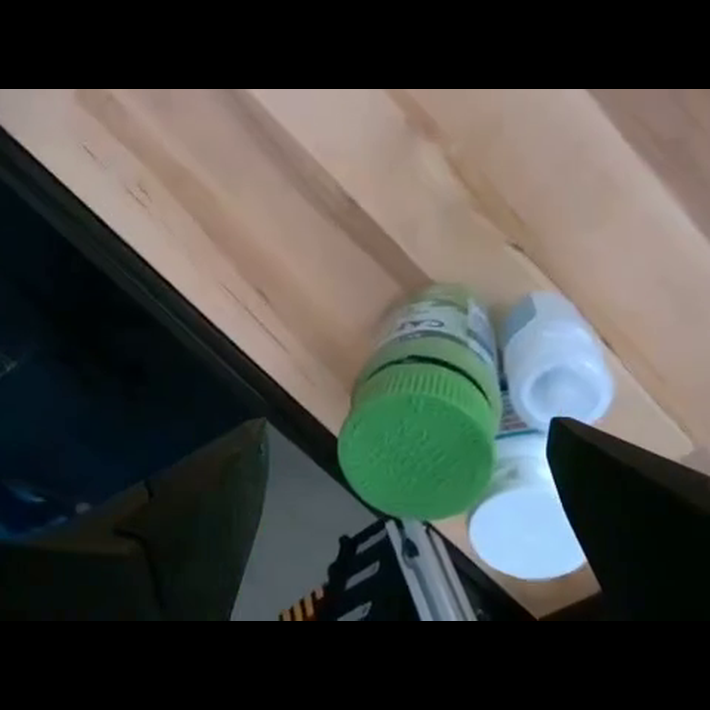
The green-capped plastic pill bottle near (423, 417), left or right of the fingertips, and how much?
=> 3 millimetres to the right
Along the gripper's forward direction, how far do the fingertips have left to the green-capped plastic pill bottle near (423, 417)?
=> 16 millimetres
